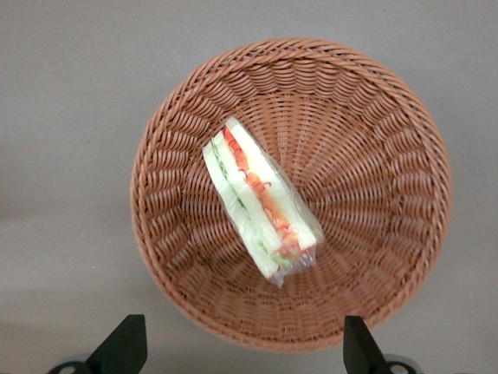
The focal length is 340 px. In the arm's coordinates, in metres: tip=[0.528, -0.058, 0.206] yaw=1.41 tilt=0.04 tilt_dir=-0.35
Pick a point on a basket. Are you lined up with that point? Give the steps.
Basket: pixel (383, 173)
Where the gripper would land: (255, 263)
Offset right in the picture: about 0.124 m
Offset up in the picture: about 0.053 m
Picture right, in the arm's axes = (cos(yaw), sin(yaw)) = (cos(1.41), sin(1.41)) = (0.160, 0.987)
Picture up, in the arm's axes = (-sin(yaw), cos(yaw)) = (-0.987, 0.160)
Move = offset right * picture right + offset up * picture up = 0.124 * (0.160, 0.987) + 0.053 * (-0.987, 0.160) = (-0.032, 0.131) m
Target = tip + move = (0.528, -0.058) + (-0.032, 0.131) = (0.496, 0.073) m
Length of the move = sqrt((-0.032)^2 + 0.131^2) = 0.135 m
Lined up (within 0.02 m)? 0.135 >= 0.02, so no
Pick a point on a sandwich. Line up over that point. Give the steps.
Sandwich: pixel (262, 208)
Where the gripper would land: (255, 263)
Offset right in the picture: about 0.004 m
Offset up in the picture: about 0.036 m
Picture right, in the arm's axes = (cos(yaw), sin(yaw)) = (cos(1.41), sin(1.41)) = (0.160, 0.987)
Picture up, in the arm's axes = (-sin(yaw), cos(yaw)) = (-0.987, 0.160)
Move = offset right * picture right + offset up * picture up = 0.004 * (0.160, 0.987) + 0.036 * (-0.987, 0.160) = (-0.035, 0.010) m
Target = tip + move = (0.528, -0.058) + (-0.035, 0.010) = (0.493, -0.048) m
Length of the move = sqrt((-0.035)^2 + 0.010^2) = 0.036 m
Already lined up (within 0.02 m)? 0.036 >= 0.02, so no
